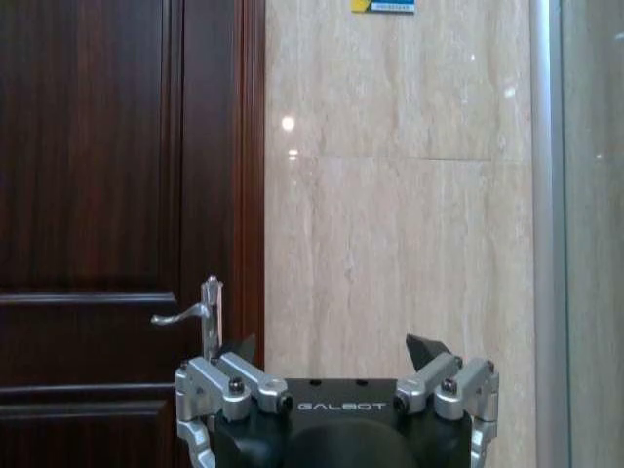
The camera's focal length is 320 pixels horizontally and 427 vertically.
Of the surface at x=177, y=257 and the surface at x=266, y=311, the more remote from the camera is the surface at x=177, y=257.
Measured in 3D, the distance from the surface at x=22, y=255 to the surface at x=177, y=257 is 30.7 cm.
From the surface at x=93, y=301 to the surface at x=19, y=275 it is 14.7 cm.
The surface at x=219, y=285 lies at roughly 64.9 cm from the camera.
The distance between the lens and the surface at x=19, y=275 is 63.6 cm.
